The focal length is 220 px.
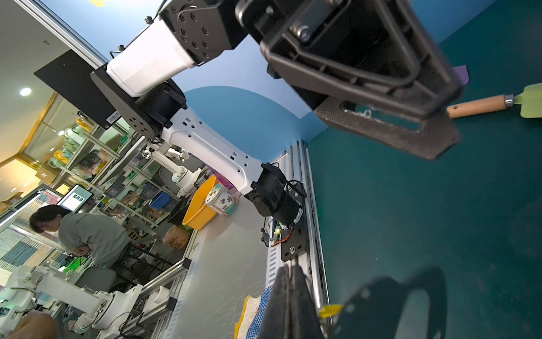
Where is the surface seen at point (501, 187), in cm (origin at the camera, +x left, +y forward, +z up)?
(-30.7, 26.7, -2.3)

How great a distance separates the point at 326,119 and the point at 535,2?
0.64 m

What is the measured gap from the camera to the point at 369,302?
1.029 ft

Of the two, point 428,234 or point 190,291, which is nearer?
point 428,234

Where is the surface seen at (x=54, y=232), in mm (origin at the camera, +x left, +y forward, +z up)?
(2096, 2330, -556)

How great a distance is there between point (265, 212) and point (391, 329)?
0.931 ft

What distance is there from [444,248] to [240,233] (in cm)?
52.1

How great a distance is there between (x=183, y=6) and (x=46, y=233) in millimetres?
3058

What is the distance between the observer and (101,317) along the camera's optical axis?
2.737ft

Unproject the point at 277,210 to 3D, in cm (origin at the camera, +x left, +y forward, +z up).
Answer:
(-1.5, 48.8, -8.2)

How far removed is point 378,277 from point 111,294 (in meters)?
0.98

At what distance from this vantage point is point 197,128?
397mm

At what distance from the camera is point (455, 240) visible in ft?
0.90

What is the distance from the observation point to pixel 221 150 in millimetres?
413

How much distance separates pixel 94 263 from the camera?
2.42m

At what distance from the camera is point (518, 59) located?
0.34 meters

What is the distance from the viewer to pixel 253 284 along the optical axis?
0.51 m

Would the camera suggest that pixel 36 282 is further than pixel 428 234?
Yes

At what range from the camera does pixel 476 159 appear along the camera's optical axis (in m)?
0.31

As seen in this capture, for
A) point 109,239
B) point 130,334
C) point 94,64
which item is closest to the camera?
point 94,64

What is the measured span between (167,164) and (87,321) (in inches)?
29.03

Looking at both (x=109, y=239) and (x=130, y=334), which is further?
(x=109, y=239)

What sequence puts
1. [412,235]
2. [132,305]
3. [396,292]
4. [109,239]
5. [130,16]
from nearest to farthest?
1. [396,292]
2. [412,235]
3. [130,16]
4. [132,305]
5. [109,239]
